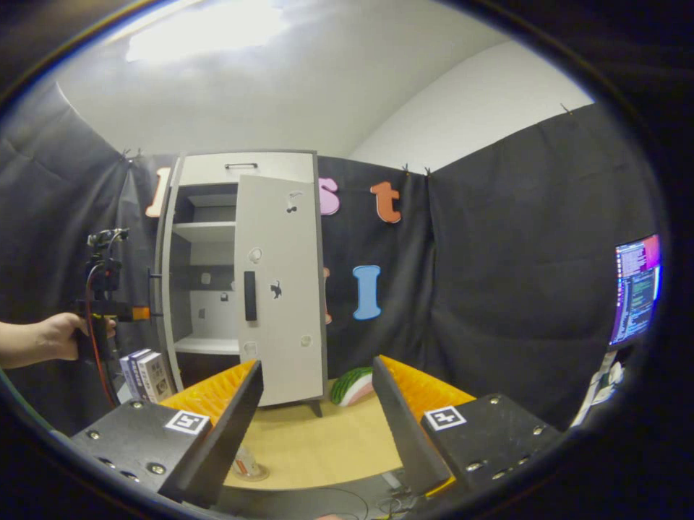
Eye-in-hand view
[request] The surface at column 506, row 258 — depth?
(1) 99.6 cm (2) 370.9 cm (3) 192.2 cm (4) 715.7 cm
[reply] 1
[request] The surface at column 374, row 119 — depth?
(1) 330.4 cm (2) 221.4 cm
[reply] 2
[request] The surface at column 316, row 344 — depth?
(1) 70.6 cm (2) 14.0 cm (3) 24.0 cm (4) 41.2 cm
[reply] 1
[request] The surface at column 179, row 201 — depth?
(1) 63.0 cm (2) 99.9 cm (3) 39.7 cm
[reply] 1
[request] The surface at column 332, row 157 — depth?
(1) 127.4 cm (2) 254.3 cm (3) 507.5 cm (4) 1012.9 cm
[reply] 1
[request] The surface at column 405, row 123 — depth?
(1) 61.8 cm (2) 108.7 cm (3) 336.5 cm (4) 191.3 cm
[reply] 4
